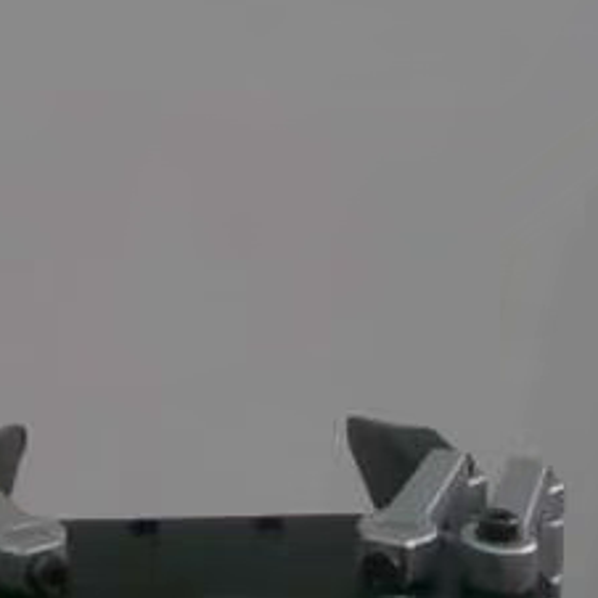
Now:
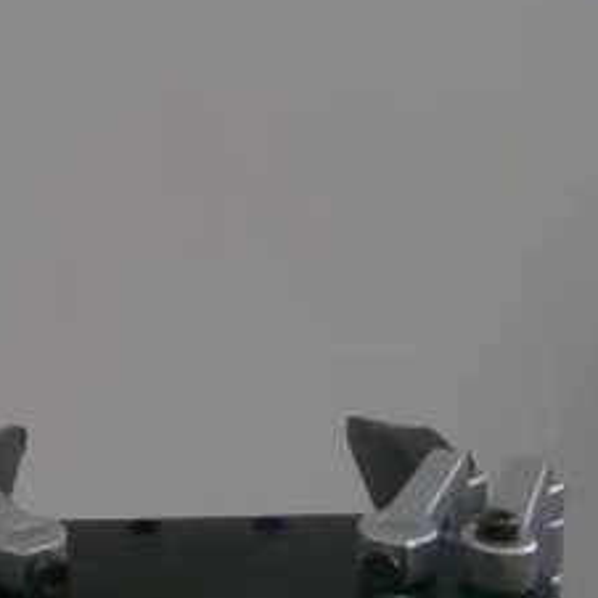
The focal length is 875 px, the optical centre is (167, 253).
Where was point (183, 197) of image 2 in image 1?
[228, 247]
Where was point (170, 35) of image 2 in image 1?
[212, 77]
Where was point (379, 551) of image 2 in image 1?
on the gripper
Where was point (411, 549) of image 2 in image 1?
on the gripper
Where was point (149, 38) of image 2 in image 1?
[190, 81]
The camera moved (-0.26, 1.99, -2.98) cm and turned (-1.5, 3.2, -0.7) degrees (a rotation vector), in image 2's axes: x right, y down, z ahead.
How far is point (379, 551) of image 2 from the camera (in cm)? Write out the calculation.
Same point in image 1: it moves with the camera, so can't triangulate
Estimated depth ≈ 15.5 cm
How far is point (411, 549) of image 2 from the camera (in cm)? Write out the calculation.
Same point in image 1: it moves with the camera, so can't triangulate
Estimated depth ≈ 15.2 cm
